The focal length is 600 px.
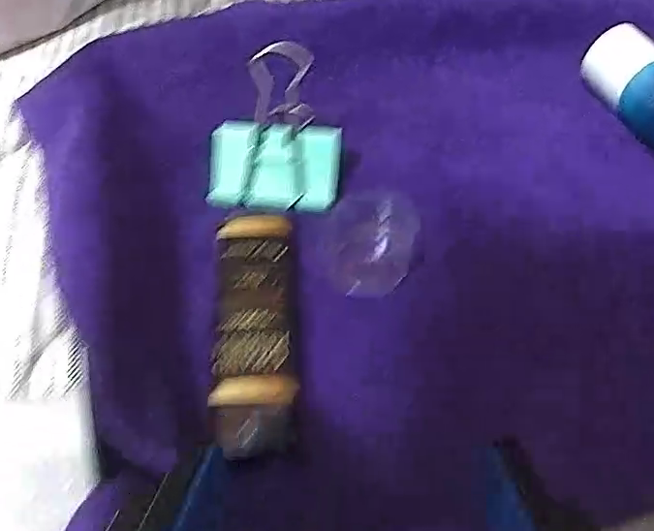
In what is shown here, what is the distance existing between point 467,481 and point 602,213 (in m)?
0.118

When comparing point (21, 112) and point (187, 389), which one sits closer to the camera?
point (187, 389)

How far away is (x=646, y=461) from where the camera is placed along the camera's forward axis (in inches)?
6.16

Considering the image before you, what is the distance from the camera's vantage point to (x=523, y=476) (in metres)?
0.097

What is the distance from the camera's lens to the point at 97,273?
15.5 cm

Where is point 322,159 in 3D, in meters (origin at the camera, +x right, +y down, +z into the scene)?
(-0.002, -0.036, 0.199)

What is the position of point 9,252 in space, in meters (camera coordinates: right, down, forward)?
(-0.119, -0.006, 0.201)

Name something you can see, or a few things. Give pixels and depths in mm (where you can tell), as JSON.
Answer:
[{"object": "small clear disc", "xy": [373, 247]}, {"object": "tube", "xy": [252, 325], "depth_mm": 169}, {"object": "purple towel", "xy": [557, 305], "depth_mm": 186}, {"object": "mint binder clip", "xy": [273, 170], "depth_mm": 200}]

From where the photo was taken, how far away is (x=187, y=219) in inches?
7.90

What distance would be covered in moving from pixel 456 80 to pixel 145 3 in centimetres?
17.5

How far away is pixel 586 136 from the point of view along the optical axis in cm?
23.3

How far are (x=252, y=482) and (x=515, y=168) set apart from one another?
0.150 meters

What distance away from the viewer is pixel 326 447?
0.159 metres

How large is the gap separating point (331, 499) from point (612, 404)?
0.299 ft

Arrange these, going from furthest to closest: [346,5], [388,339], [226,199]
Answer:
[346,5] → [226,199] → [388,339]

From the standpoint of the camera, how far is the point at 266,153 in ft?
0.652

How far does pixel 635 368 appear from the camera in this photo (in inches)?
6.81

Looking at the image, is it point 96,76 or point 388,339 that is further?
point 96,76
